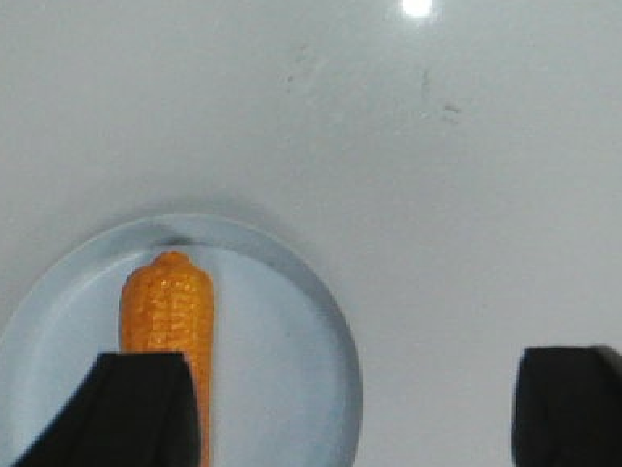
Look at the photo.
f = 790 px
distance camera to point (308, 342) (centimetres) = 41.2
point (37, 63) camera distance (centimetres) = 44.1
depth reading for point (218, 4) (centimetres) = 44.7
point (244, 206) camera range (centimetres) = 42.6
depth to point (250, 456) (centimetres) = 40.2
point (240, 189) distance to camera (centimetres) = 42.7
